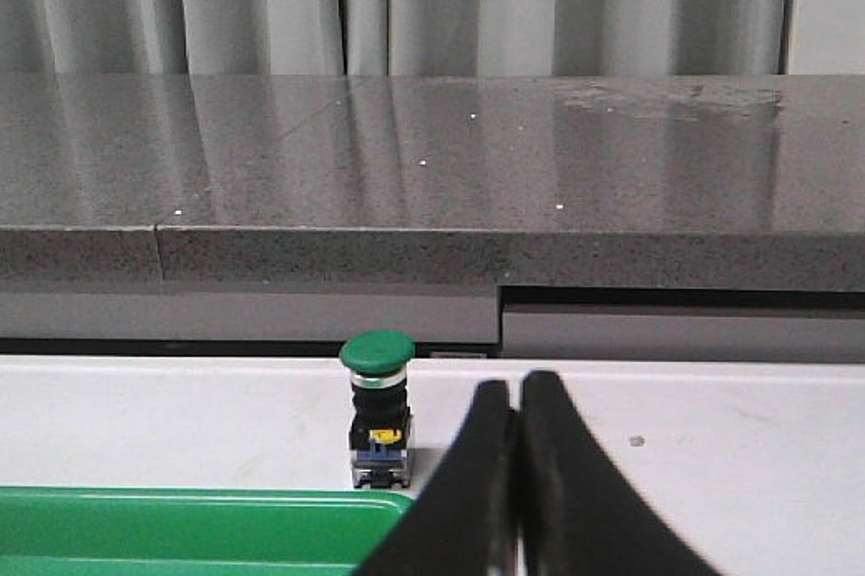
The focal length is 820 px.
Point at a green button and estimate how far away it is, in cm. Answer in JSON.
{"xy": [376, 351], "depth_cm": 42.9}
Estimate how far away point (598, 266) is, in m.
0.537
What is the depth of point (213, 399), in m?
0.525
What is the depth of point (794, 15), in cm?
108.1
